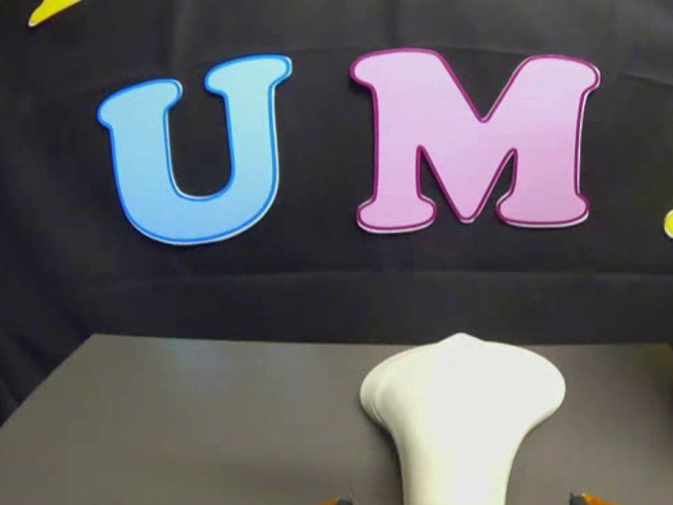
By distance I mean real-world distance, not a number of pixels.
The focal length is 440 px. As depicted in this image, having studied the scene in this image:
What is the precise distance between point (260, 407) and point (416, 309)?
44.8cm

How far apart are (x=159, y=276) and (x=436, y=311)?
45.3cm

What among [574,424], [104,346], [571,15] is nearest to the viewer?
[574,424]

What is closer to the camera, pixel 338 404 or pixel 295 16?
pixel 338 404

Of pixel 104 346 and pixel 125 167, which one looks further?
pixel 125 167

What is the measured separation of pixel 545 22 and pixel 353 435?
0.650m

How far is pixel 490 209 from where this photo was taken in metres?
0.606

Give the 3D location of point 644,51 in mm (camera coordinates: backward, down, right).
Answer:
(-502, -395, 433)

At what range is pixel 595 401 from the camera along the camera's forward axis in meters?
0.204

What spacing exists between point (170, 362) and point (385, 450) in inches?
7.26

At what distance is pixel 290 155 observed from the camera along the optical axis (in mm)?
612

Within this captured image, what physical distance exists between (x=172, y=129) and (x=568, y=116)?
57.4cm

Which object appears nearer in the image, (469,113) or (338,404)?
(338,404)

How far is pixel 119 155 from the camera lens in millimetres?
628

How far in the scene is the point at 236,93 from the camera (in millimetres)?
590

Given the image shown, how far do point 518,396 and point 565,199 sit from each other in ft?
1.651

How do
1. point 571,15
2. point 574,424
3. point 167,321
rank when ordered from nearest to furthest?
point 574,424 → point 571,15 → point 167,321

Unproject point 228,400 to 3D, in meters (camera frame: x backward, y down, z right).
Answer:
(-0.257, 0.100, -0.072)

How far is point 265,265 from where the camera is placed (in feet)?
2.178

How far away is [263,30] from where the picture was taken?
558mm

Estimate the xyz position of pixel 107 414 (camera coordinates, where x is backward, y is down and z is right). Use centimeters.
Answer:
(-25.7, 11.3, -16.8)

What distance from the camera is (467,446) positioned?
15.5 centimetres

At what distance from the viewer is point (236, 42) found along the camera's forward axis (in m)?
0.566
